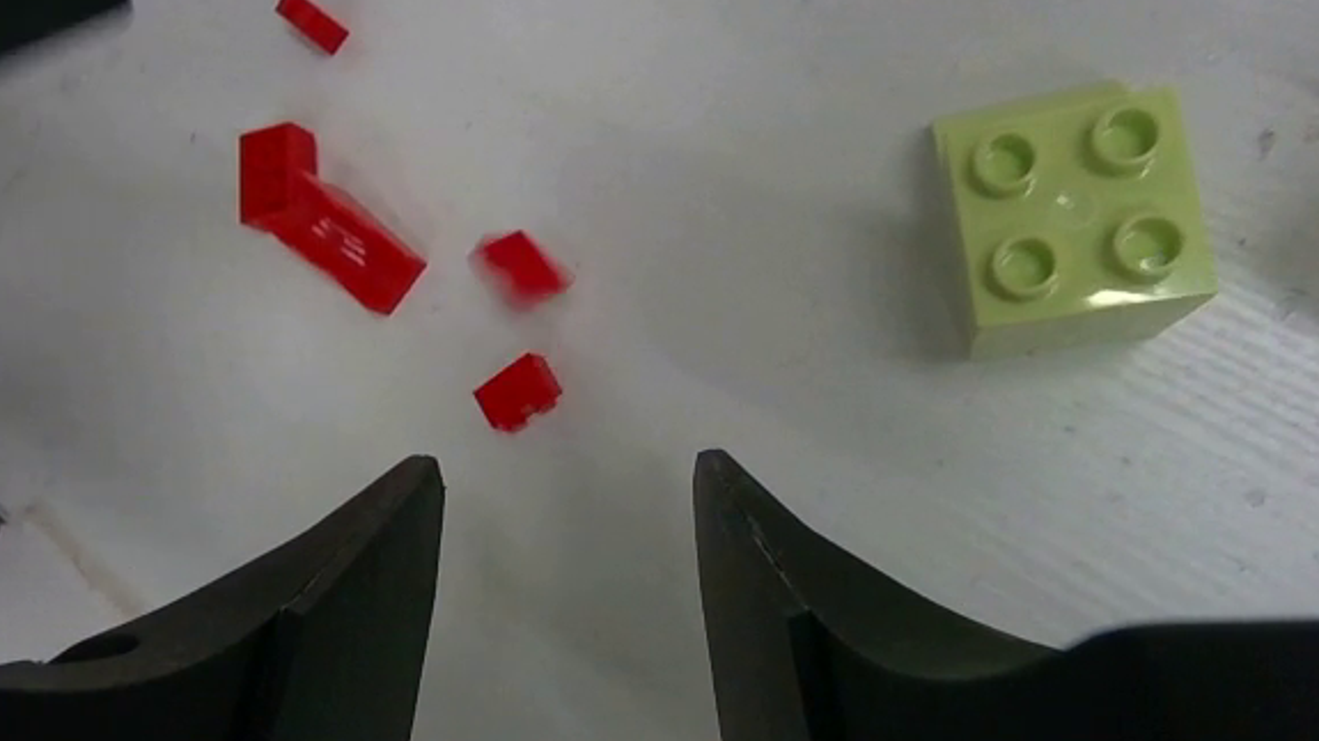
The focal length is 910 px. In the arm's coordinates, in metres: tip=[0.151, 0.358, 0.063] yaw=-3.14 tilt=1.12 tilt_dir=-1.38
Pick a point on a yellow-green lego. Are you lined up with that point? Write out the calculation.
Yellow-green lego: at (1086, 246)
Spot straight below the gripper: (645, 486)
Gap right in the image ~ 0.079 m
Gap up in the image ~ 0.029 m
Image right, in the arm's axes = (cos(yaw), sin(yaw)) = (cos(-3.14), sin(-3.14)) = (-1.000, -0.002)
Image up, in the arm's axes = (-sin(yaw), cos(yaw)) = (0.002, -1.000)
Move = gap right * image right + gap up * image up = 0.079 * (-1.000, -0.002) + 0.029 * (0.002, -1.000) = (-0.079, -0.029) m
New position = tip + move = (0.151, 0.358) + (-0.079, -0.029) = (0.072, 0.329) m
Distance to move = sqrt((-0.079)**2 + (-0.029)**2) = 0.084 m
Lined up (within 0.02 m)? 0.084 >= 0.02, so no
